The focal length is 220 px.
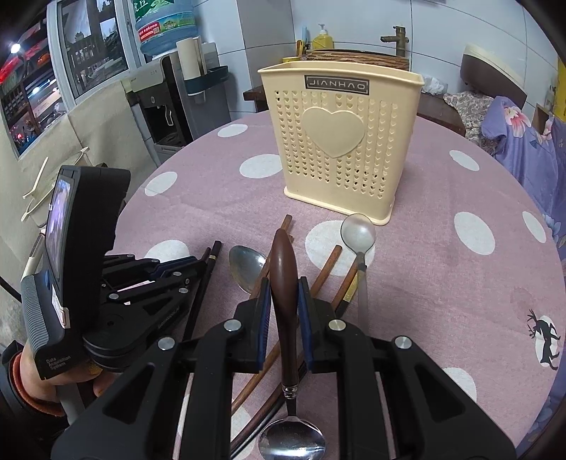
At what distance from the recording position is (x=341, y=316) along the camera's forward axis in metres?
0.160

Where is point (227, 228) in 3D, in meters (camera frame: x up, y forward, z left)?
(0.000, 0.244, 0.065)

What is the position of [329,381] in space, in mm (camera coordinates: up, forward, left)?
(-113, 129, -34)

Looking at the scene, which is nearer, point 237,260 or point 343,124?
point 343,124

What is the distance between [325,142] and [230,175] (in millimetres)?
179

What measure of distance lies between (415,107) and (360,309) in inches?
6.47

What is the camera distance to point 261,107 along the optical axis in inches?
31.79

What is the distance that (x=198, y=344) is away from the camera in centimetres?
6.3

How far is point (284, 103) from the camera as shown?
171 mm

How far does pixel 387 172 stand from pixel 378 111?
2.29 inches

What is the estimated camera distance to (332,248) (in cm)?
20.8

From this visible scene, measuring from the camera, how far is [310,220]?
23.7 centimetres

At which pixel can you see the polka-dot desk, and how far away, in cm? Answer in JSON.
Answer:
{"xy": [460, 283], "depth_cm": 15.8}

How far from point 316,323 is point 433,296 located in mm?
150

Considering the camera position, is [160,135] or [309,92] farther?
[160,135]

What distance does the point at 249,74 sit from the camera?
710 mm

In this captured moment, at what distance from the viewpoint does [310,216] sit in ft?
0.792

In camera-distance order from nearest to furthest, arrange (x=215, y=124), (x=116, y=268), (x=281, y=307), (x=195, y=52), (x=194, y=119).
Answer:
(x=281, y=307)
(x=116, y=268)
(x=195, y=52)
(x=194, y=119)
(x=215, y=124)
